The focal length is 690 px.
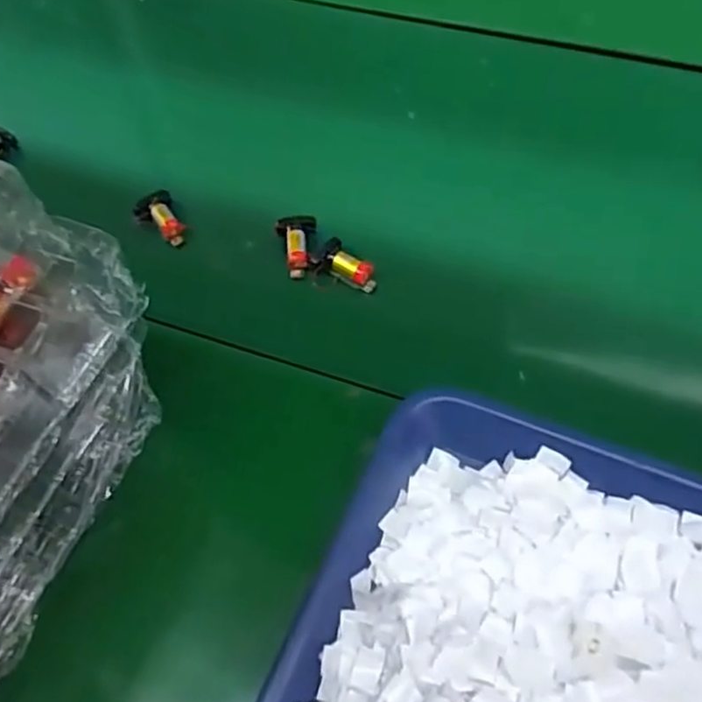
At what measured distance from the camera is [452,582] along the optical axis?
1.325 ft

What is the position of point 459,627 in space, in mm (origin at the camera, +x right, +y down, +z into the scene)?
(61, 155, 386)

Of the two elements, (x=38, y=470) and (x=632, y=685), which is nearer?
(x=38, y=470)

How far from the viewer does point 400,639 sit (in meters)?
0.384

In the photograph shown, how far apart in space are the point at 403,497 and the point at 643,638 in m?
0.155

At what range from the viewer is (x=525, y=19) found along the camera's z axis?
72.8cm

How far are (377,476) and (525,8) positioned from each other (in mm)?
556

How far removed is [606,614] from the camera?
0.390 m

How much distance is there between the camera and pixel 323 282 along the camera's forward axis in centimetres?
54.5

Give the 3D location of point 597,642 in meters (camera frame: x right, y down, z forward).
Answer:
(0.136, 0.161, 0.383)

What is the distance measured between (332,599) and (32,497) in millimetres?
173

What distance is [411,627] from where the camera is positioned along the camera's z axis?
385 mm

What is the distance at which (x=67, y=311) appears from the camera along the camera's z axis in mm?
303

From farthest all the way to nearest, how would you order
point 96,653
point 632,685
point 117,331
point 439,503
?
point 96,653, point 439,503, point 632,685, point 117,331

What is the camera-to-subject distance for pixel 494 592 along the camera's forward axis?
0.401 m

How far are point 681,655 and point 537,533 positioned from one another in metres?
0.096

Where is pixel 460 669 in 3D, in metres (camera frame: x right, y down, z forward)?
(0.060, 0.176, 0.379)

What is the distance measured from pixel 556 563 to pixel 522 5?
585 mm

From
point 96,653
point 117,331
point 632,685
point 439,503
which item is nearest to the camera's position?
point 117,331

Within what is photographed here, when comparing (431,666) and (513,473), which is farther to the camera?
(513,473)

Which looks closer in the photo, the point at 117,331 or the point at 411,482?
the point at 117,331

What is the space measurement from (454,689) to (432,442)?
0.494 feet

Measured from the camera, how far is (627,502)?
427mm
